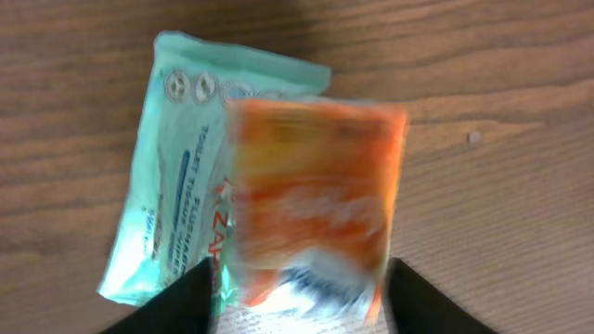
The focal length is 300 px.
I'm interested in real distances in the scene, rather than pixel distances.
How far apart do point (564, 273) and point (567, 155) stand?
3.02 inches

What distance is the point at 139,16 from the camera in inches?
5.78

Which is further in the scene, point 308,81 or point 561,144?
point 561,144

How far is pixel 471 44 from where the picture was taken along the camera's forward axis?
173mm

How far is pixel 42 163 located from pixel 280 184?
12.6 cm

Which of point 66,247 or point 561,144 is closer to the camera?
point 66,247

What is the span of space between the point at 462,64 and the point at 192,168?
0.16 meters

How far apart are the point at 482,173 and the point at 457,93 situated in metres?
0.05

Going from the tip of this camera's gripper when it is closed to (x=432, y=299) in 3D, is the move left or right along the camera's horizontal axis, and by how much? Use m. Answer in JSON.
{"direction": "right", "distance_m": 0.031}

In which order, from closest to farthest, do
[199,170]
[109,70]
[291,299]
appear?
[291,299] → [199,170] → [109,70]

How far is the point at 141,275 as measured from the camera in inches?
5.20

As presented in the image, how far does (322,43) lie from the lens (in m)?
0.16

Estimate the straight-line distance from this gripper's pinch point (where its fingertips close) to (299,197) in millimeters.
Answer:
25

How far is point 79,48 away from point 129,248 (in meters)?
0.10

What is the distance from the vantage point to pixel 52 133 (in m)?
0.14

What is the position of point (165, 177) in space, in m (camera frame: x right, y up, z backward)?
(-0.056, -0.004, -0.126)

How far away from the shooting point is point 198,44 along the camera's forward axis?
0.14 meters

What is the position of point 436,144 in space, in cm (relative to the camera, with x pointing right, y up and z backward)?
(8.0, 1.3, -17.4)

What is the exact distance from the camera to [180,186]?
12.3 cm

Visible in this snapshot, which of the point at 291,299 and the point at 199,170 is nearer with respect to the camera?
the point at 291,299

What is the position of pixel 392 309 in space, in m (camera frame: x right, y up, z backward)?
(0.027, -0.041, -0.086)

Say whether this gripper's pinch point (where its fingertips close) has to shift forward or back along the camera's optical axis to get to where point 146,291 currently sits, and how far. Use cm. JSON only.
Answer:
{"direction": "forward", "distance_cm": 3.8}

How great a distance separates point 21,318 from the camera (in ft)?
0.49

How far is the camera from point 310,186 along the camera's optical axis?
0.10 metres

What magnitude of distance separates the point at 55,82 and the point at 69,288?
4.02 inches

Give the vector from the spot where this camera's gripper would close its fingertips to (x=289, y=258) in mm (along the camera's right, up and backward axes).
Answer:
(-2, 3, -6)

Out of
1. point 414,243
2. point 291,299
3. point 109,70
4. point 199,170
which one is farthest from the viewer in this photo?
point 414,243
